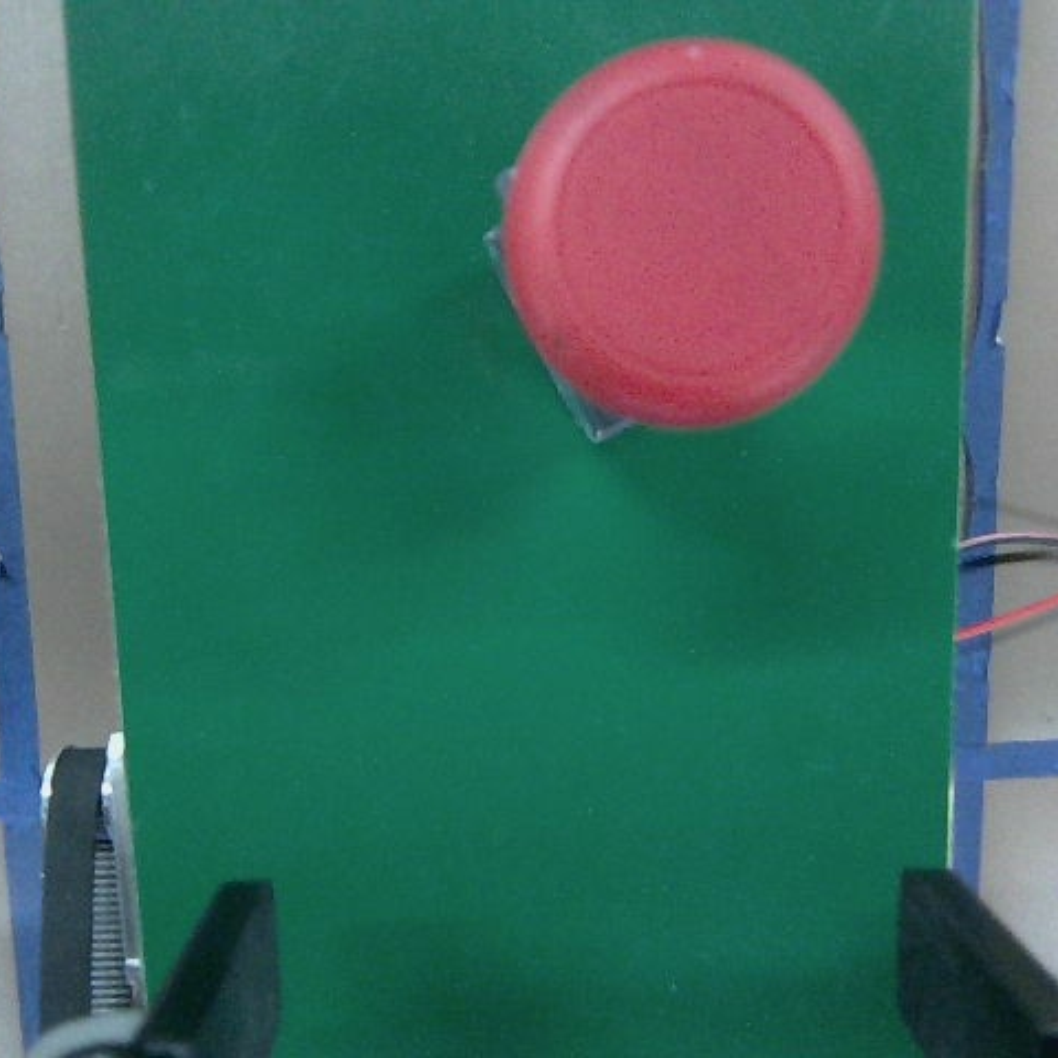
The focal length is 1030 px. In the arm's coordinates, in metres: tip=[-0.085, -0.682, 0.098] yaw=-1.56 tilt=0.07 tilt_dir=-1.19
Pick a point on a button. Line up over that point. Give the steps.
Button: pixel (695, 234)
Spot straight below the gripper: (560, 832)
Offset right in the image ~ 0.012 m
Offset up in the image ~ 0.095 m
Image right, in the arm's axes = (cos(yaw), sin(yaw)) = (cos(-1.56), sin(-1.56)) = (0.011, -1.000)
Image up, in the arm's axes = (-sin(yaw), cos(yaw)) = (1.000, 0.011)
Move = offset right * image right + offset up * image up = 0.012 * (0.011, -1.000) + 0.095 * (1.000, 0.011) = (0.095, -0.011) m
New position = tip + move = (-0.085, -0.682) + (0.095, -0.011) = (0.010, -0.693) m
Distance to move = sqrt(0.095**2 + (-0.011)**2) = 0.096 m
Lined up before the move (within 0.02 m)? 0.096 >= 0.02, so no
